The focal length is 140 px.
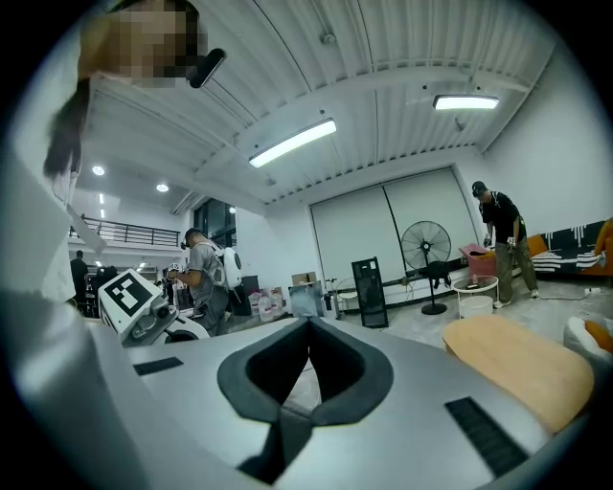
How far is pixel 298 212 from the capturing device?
3.417 m

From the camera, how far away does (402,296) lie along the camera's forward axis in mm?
2425

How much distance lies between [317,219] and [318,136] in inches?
81.89

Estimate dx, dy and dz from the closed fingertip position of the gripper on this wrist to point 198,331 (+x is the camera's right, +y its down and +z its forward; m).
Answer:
(-0.160, 0.074, 0.061)

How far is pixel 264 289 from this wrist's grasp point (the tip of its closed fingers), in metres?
3.373

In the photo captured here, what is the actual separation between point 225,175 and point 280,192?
4.420ft

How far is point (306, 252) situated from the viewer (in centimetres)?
325.6

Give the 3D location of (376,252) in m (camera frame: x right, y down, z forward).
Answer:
(1.432, 0.098, 2.907)

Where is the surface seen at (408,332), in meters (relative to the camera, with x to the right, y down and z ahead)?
(1.288, 1.108, 1.505)

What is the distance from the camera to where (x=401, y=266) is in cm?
269.6

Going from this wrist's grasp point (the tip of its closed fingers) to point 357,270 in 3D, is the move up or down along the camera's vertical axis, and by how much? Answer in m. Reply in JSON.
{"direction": "down", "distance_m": 0.288}

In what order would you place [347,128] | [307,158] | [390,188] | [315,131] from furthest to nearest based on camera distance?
1. [390,188]
2. [307,158]
3. [347,128]
4. [315,131]

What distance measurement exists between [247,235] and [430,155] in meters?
5.028

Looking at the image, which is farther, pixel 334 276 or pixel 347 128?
pixel 334 276

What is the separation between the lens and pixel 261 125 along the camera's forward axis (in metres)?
1.435

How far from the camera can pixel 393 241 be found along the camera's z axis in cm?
279.5

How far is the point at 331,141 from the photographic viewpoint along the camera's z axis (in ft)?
6.740

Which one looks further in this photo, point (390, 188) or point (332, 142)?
point (390, 188)

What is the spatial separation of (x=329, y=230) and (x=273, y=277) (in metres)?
1.788

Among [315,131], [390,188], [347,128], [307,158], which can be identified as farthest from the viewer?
[390,188]

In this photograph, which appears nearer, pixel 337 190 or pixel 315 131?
pixel 315 131

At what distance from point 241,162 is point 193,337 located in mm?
2622

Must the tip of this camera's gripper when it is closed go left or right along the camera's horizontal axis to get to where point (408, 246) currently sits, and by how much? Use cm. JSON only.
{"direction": "right", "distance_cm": 158.5}

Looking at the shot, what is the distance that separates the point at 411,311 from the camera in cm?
207.6

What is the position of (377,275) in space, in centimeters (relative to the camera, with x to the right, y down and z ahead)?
(98.9, 40.0, 196.0)

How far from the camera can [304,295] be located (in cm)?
260.6

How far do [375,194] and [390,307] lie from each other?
242.0 centimetres
